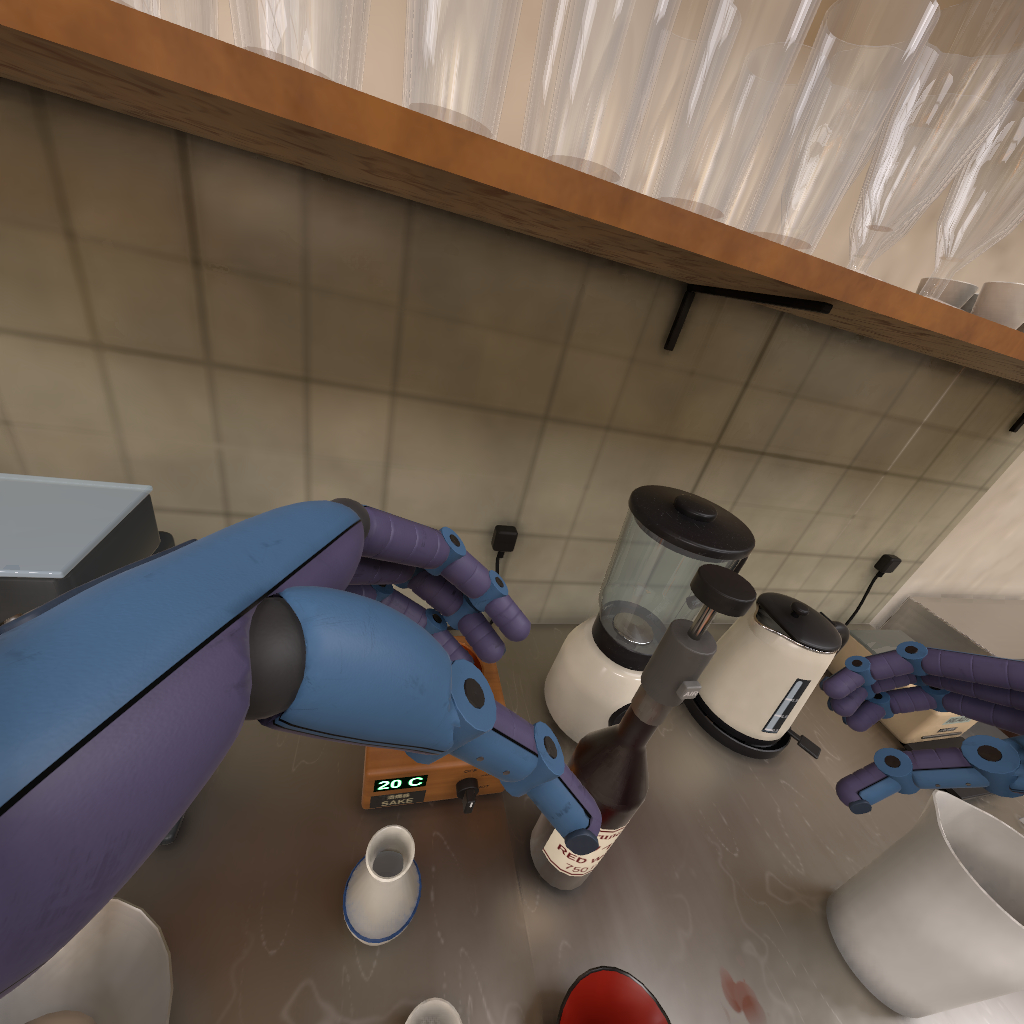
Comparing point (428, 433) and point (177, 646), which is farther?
point (428, 433)

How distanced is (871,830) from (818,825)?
0.286ft

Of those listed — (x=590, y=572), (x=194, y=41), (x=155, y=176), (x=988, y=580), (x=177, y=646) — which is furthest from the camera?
(x=988, y=580)

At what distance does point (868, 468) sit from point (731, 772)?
0.60 meters

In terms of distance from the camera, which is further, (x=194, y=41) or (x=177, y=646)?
(x=194, y=41)

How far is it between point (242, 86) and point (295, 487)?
1.406 ft

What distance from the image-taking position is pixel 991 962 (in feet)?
1.19

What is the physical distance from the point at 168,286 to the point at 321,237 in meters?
0.16

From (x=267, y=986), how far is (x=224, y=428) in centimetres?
54.2

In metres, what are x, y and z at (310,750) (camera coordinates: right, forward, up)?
(-0.251, 0.520, -0.298)

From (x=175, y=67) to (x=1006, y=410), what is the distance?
122.1cm

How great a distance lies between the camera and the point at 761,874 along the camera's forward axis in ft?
1.70

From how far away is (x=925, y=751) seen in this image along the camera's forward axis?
23.0 cm

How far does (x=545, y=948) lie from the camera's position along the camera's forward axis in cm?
41.5

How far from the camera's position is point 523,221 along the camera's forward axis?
14.11 inches

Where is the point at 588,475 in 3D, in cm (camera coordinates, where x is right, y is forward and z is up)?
(11.9, 65.0, 5.7)

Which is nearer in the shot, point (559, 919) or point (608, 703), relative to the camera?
point (559, 919)

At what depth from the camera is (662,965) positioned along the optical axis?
0.42 meters

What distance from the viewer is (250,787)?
47.3 cm

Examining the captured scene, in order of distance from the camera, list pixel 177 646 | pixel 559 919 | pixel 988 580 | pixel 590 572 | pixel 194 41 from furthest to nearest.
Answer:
pixel 988 580 > pixel 590 572 > pixel 559 919 > pixel 194 41 > pixel 177 646

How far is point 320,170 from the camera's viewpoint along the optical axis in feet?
1.25

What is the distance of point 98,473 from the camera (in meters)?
0.50

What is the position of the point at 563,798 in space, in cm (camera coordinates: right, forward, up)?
(1.6, 13.2, -9.1)
